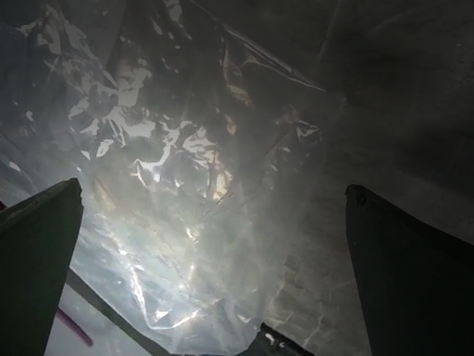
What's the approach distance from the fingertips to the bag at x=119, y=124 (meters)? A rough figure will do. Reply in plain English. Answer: Looking down the gripper's axis, the fingertips are behind the bag at x=119, y=124 by 0.10 m.
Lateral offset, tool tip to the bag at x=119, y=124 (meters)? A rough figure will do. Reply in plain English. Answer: The arm's lateral step to align the jaws with the bag at x=119, y=124 is 0.06 m to the left.
